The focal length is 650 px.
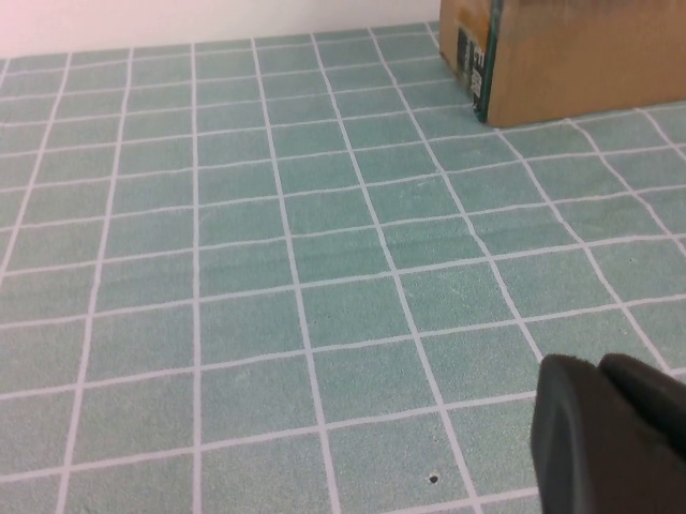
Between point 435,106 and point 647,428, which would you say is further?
point 435,106

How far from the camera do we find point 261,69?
1.682 feet

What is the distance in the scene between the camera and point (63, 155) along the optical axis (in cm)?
42.6

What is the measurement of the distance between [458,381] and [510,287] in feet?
0.213

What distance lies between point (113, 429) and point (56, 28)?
406 millimetres

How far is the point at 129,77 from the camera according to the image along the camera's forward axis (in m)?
0.510

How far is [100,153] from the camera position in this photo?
42.6 centimetres

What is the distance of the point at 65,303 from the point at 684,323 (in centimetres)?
28.8

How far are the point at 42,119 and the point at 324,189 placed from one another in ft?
0.737

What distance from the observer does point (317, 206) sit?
1.221ft

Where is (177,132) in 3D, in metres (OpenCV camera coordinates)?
(-0.110, -0.095, 0.443)

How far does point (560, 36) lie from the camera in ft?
1.266

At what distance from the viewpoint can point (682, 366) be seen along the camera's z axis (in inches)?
10.80

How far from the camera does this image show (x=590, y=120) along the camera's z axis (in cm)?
42.6

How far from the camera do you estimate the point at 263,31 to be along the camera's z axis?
21.90 inches

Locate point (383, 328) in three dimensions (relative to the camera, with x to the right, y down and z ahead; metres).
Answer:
(0.020, 0.026, 0.298)

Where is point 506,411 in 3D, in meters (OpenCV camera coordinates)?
(0.067, 0.056, 0.260)

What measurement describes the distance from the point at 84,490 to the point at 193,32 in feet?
1.374

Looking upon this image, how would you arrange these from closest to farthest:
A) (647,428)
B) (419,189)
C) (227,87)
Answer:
1. (647,428)
2. (419,189)
3. (227,87)

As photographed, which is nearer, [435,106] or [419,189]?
[419,189]

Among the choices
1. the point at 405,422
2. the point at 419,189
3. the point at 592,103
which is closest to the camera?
the point at 405,422

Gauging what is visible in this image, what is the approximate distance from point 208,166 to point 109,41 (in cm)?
21.8
